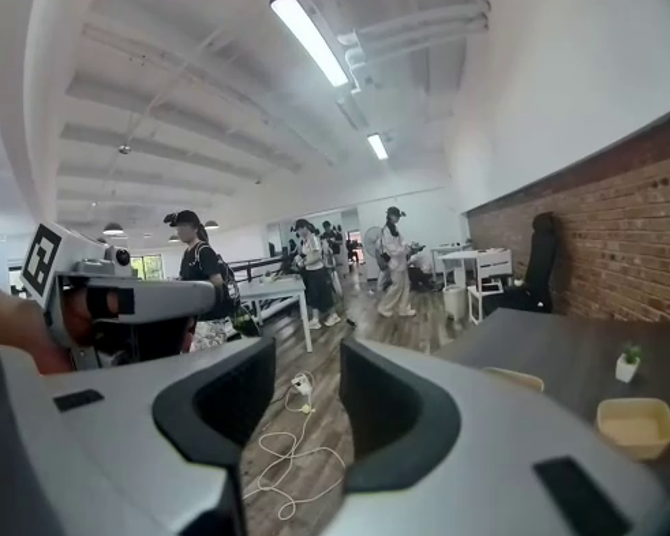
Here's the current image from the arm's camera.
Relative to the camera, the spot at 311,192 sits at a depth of 5.11 meters.
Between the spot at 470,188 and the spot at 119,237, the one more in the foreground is the spot at 470,188.
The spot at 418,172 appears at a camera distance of 4.41 meters.
